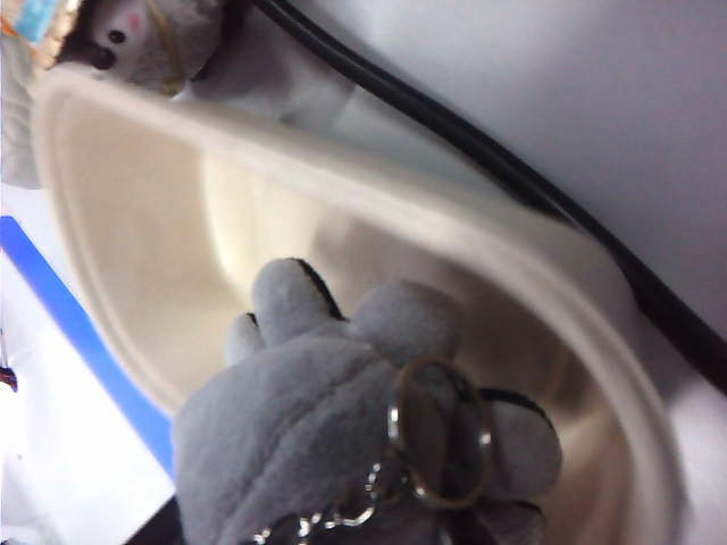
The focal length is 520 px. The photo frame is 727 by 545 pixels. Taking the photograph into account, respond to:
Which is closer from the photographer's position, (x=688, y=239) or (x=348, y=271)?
(x=688, y=239)

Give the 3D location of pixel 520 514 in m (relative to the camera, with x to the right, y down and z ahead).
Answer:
(0.029, 0.048, 0.101)

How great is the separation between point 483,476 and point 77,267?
0.475ft

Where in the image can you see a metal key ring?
[437, 432]

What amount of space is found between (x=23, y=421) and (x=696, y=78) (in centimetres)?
48.0

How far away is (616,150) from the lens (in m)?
0.12

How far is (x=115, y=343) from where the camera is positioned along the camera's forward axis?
17.5 cm

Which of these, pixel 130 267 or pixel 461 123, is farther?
pixel 130 267

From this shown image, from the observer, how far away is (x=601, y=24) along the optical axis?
0.379 feet

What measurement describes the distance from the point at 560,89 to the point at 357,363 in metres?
0.08

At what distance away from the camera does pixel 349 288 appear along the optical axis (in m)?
0.17

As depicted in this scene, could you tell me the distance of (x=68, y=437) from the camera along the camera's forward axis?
360mm

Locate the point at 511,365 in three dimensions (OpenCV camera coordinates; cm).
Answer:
(3.8, 2.5, 13.7)

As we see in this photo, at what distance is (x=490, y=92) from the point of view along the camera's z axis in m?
0.13

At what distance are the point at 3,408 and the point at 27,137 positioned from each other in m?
0.30

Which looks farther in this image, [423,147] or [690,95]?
[423,147]

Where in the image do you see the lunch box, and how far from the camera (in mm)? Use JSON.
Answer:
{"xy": [138, 227], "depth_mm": 174}

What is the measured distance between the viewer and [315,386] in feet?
0.27

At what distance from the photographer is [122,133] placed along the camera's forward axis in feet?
0.52
